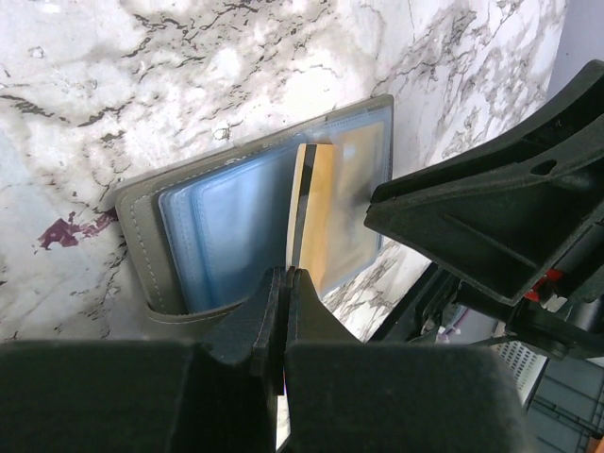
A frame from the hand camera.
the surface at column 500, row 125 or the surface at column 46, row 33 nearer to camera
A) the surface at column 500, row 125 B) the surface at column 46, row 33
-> B) the surface at column 46, row 33
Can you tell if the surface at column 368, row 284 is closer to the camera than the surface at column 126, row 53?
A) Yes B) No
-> B) No
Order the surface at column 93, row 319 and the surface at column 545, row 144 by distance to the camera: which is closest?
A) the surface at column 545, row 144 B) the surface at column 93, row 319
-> B) the surface at column 93, row 319
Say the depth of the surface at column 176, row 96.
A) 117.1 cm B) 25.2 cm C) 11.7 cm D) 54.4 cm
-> C) 11.7 cm
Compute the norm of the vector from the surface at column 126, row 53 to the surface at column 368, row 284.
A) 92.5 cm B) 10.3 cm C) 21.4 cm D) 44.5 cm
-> C) 21.4 cm
